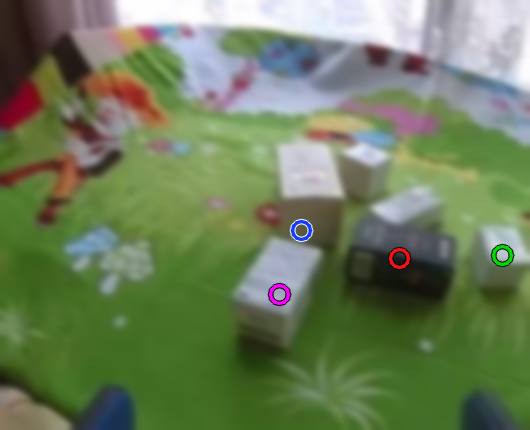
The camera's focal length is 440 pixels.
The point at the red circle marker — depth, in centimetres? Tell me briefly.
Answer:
I'd estimate 31.3cm.
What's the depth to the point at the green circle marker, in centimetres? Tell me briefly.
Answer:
I'd estimate 31.8cm.
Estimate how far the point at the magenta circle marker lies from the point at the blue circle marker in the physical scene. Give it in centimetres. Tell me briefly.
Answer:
9.3cm
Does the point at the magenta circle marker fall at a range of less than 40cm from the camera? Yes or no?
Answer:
yes
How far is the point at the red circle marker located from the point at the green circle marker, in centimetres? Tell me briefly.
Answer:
It comes to 9.4cm.
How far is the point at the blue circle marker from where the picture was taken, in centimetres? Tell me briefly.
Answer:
It's 36.7cm away.
